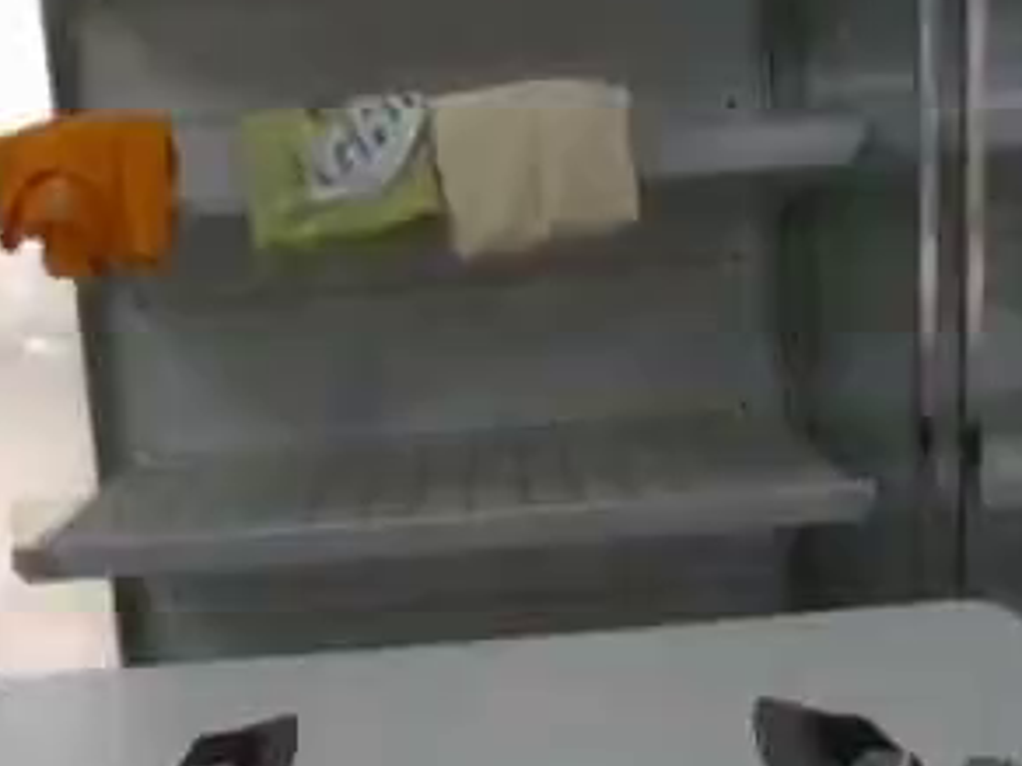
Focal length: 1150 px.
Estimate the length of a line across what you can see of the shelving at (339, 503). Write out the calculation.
Real size ≈ 88.0 cm
Edges: (44, 529), (836, 462)
Size in the image = √((836 − 44)² + (529 − 462)²) = 795 px
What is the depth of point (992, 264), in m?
1.524
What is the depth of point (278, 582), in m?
1.551
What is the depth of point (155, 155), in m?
1.109
